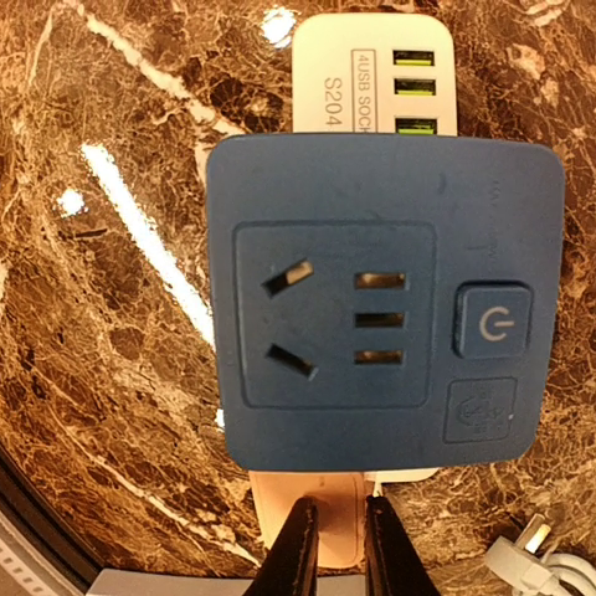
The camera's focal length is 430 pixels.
Using screen coordinates where y increases downward, is the dy needed to move a cursor from the white power strip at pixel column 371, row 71 to the blue socket adapter positive or negative?
=> Positive.
With y pointing up, when moving the mouse from the blue socket adapter to the white power strip, is the vertical offset negative or positive?
=> Positive.
